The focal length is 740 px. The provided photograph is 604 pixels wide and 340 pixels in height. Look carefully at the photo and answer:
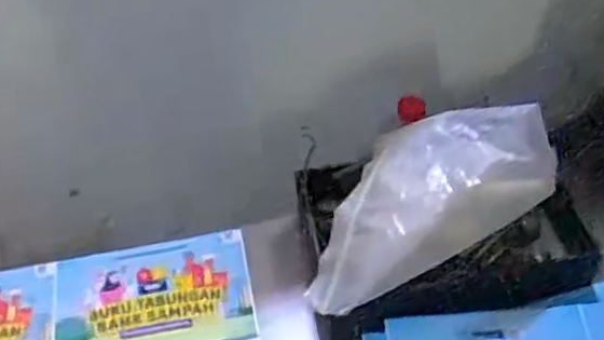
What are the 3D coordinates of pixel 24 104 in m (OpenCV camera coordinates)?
(-0.299, -0.070, 0.836)

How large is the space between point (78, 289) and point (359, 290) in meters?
0.24

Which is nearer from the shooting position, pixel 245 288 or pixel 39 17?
pixel 245 288

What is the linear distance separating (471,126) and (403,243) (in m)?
0.12

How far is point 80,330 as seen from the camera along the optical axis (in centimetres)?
59.1

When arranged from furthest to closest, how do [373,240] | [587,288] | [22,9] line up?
[22,9]
[587,288]
[373,240]

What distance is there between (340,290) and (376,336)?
2.38 inches

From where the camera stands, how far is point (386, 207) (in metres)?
0.56

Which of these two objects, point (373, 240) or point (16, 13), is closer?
point (373, 240)

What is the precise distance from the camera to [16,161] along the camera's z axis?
0.85 meters

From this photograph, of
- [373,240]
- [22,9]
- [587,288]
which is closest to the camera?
[373,240]

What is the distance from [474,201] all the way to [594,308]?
5.75 inches

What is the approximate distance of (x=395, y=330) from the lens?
555mm

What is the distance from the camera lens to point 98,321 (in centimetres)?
59.5

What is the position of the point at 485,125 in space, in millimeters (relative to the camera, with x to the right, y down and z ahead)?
(148, -35, 583)

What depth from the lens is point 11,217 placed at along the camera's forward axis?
86.3 cm

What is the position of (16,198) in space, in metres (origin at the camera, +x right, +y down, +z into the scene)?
(-0.317, 0.033, 0.860)

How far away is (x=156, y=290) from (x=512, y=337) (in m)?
0.29

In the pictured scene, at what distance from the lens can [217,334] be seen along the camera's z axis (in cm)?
59.0

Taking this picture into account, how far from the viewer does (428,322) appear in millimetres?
558

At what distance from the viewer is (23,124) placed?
2.767ft

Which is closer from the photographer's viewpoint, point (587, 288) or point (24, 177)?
point (587, 288)
